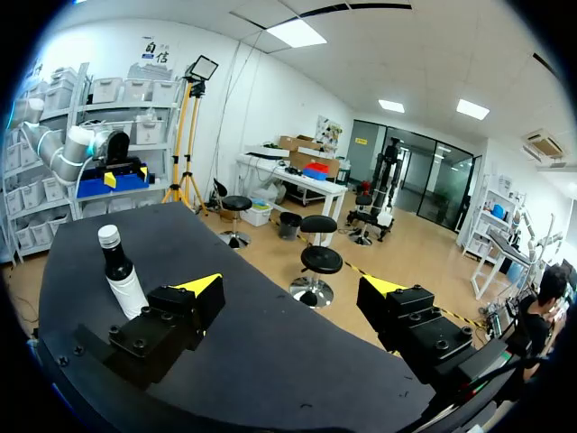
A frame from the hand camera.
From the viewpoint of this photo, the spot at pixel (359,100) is 3.8 metres away.
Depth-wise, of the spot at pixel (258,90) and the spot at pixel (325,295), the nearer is the spot at pixel (325,295).
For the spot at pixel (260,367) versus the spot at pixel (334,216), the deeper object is the spot at pixel (334,216).
